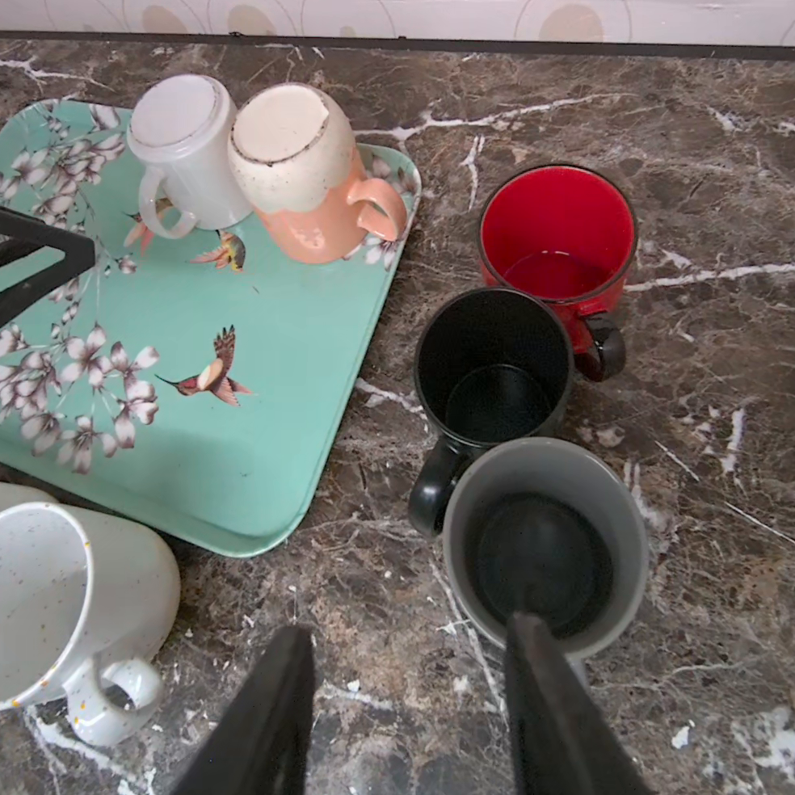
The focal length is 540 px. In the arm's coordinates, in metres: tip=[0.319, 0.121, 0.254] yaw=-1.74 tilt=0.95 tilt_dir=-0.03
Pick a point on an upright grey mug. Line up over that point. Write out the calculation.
Upright grey mug: at (544, 530)
Going straight down, the gripper lands at: (486, 636)
Gap right in the picture ~ 0.038 m
Gap up in the picture ~ 0.051 m
Picture right, in the arm's axes = (cos(yaw), sin(yaw)) = (cos(-1.74), sin(-1.74)) = (-0.168, -0.986)
Picture up, in the arm's axes = (-sin(yaw), cos(yaw)) = (0.986, -0.168)
Move = gap right * picture right + gap up * picture up = 0.038 * (-0.168, -0.986) + 0.051 * (0.986, -0.168) = (0.044, -0.046) m
Target = tip + move = (0.319, 0.121) + (0.044, -0.046) = (0.363, 0.075) m
Distance to move = sqrt(0.044**2 + (-0.046)**2) = 0.064 m
Already lined up (within 0.02 m)? 0.064 >= 0.02, so no
